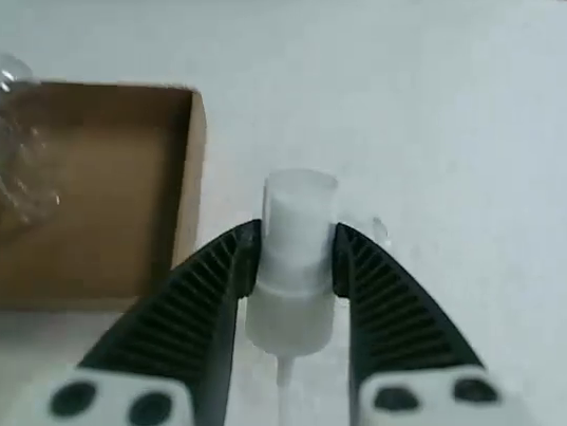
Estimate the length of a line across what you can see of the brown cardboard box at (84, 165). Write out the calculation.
True span ~ 16.5 cm
Edges: (81, 309), (87, 85)
Span in pixels = sqrt((87 - 81)**2 + (309 - 85)**2) = 224 px
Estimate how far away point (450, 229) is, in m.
0.381
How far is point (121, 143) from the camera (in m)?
0.403
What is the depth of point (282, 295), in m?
0.136
